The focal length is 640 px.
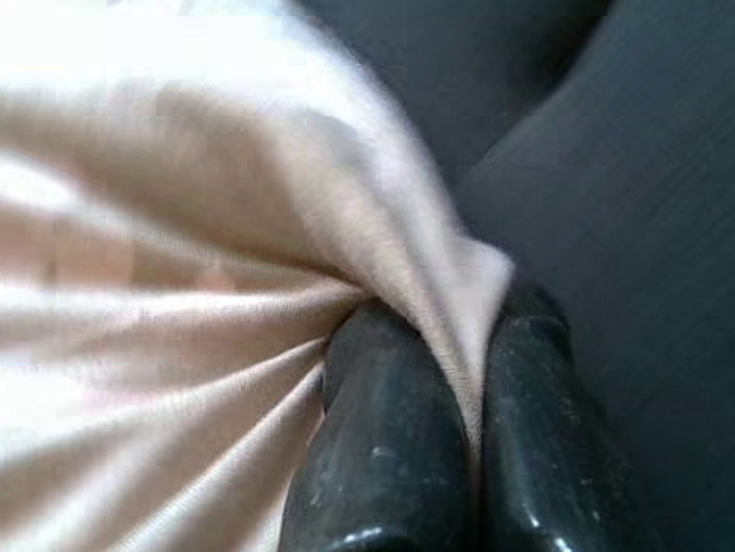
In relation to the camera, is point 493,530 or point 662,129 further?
point 662,129

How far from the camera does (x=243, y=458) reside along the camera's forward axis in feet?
0.277

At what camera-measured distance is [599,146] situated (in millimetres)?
158

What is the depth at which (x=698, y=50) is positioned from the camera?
5.39 inches

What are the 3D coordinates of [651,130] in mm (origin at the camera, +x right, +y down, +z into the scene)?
(69, -35, 147)

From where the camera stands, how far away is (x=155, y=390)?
0.324 feet

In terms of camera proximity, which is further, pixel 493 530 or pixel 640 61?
pixel 640 61

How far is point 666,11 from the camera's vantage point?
14.3cm

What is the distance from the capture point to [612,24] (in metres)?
0.157

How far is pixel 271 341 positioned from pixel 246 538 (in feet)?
0.095

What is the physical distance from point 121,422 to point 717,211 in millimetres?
125

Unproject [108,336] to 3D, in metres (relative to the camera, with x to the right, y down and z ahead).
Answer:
(-0.042, 0.010, 0.103)

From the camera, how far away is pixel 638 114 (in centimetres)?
15.0

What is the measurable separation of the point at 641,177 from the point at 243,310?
0.338ft

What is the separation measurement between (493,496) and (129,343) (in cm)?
6.8

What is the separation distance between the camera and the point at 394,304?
0.242ft

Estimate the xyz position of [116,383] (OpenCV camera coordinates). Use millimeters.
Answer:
(-39, 17, 100)

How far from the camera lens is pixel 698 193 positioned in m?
0.136

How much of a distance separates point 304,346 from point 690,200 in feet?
0.319

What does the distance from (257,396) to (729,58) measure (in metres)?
0.121
